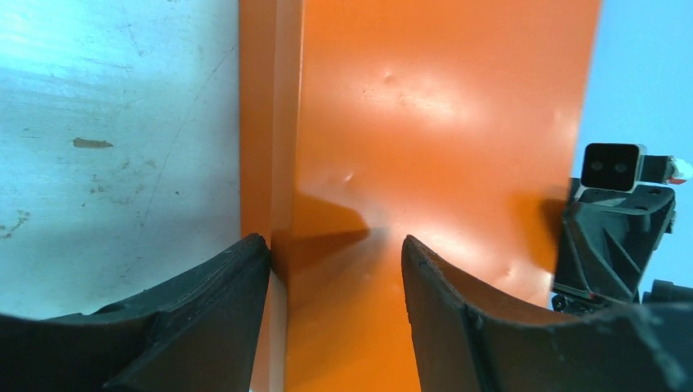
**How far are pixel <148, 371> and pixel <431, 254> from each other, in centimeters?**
8.5 centimeters.

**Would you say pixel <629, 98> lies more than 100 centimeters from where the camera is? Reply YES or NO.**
NO.

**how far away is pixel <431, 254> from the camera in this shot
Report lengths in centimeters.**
11.6 centimeters.

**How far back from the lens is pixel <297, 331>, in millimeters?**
140 millimeters.

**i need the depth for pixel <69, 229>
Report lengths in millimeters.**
133 millimeters.

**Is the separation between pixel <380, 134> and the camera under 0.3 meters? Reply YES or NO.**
YES.

